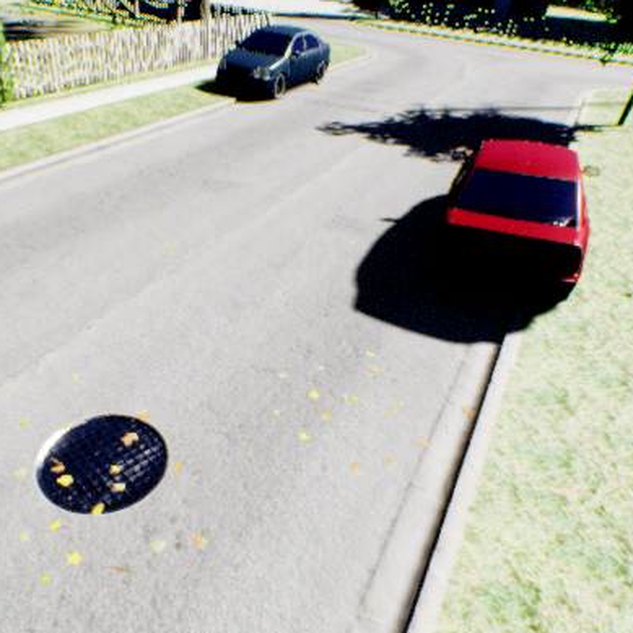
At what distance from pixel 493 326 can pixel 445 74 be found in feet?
61.7

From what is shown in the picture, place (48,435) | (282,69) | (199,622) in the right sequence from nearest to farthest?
(199,622)
(48,435)
(282,69)

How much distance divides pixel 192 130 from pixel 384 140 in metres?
4.85

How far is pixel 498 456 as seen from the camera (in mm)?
5109

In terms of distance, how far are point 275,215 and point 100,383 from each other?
5.01 metres

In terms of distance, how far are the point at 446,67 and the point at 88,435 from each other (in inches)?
951

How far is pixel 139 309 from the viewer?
6.39 meters

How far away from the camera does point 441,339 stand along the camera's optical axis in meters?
6.84

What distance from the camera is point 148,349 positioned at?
5788 millimetres

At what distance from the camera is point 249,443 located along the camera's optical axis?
4868 mm

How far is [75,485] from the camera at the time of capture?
13.6 ft

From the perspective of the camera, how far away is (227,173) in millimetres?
10734

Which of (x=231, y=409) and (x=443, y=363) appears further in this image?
(x=443, y=363)

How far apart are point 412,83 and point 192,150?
1188cm

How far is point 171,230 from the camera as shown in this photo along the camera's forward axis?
8.33m

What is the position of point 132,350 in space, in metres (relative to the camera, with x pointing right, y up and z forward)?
(-2.11, -0.40, 5.72)

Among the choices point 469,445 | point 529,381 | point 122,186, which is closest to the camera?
point 469,445

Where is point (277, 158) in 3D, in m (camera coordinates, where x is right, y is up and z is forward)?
(-0.94, 3.45, 11.86)

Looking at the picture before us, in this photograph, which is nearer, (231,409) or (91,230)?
(231,409)

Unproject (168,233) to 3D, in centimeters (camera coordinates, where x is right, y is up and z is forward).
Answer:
(-240, 130, 822)

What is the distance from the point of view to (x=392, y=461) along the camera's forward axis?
498 centimetres

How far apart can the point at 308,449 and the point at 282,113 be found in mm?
12423

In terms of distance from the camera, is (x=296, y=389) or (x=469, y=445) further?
(x=296, y=389)
